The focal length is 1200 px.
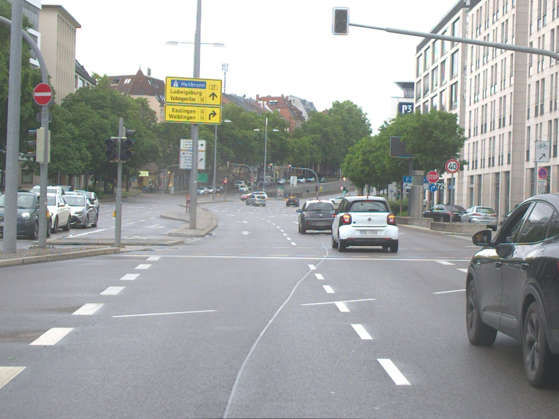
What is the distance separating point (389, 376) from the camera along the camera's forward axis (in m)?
10.5

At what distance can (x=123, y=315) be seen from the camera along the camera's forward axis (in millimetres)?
15135

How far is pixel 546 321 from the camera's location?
942 centimetres

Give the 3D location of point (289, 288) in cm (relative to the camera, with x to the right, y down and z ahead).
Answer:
(16, 127, 1924)

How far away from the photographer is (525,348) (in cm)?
1010

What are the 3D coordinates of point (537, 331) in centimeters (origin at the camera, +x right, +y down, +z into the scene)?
(207, 97, 961)

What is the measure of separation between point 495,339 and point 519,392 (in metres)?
1.90

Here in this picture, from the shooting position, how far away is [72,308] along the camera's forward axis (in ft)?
52.0

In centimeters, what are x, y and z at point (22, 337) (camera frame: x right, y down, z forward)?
(-276, 137, 1284)

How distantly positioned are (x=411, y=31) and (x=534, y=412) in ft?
79.1

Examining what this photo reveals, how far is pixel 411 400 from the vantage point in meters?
9.31

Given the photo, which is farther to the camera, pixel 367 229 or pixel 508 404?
pixel 367 229

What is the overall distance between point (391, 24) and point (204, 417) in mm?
24755

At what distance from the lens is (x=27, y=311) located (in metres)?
15.3

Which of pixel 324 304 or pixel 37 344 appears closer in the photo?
pixel 37 344

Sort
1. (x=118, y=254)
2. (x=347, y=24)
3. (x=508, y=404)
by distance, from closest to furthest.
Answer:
(x=508, y=404)
(x=118, y=254)
(x=347, y=24)

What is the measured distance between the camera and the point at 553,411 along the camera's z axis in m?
8.73

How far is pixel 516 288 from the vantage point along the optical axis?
10459 millimetres

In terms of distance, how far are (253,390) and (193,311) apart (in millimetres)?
6242

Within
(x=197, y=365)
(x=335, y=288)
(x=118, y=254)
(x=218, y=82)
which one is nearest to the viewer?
(x=197, y=365)

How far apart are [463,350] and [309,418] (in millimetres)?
3981

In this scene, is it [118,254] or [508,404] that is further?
[118,254]

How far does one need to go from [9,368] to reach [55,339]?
2.04 metres
